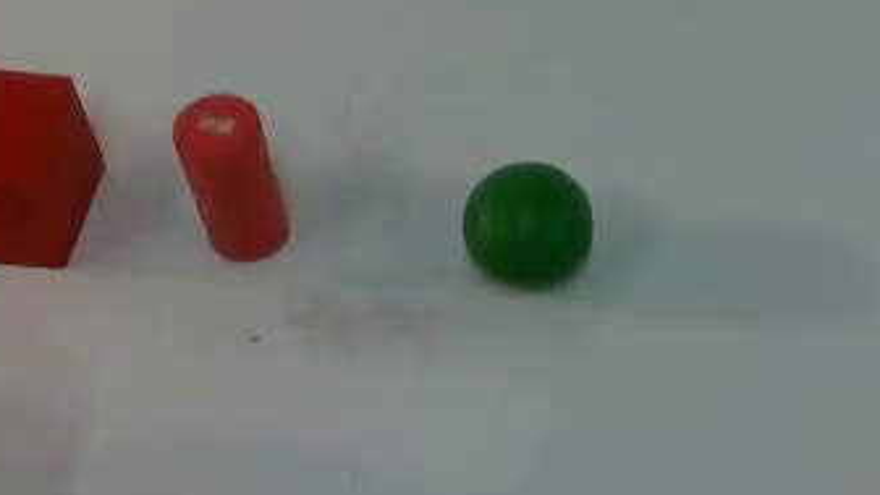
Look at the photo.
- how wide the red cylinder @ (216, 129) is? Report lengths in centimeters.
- Roughly 2.7 centimeters.
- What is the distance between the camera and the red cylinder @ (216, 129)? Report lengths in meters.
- The red cylinder @ (216, 129) sits about 0.521 meters away.
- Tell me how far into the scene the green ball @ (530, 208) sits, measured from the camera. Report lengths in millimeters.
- Roughly 530 millimeters from the viewpoint.
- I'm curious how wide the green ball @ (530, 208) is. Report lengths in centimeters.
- About 4.3 centimeters.
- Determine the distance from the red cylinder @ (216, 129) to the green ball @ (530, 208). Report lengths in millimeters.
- I'd say 105 millimeters.
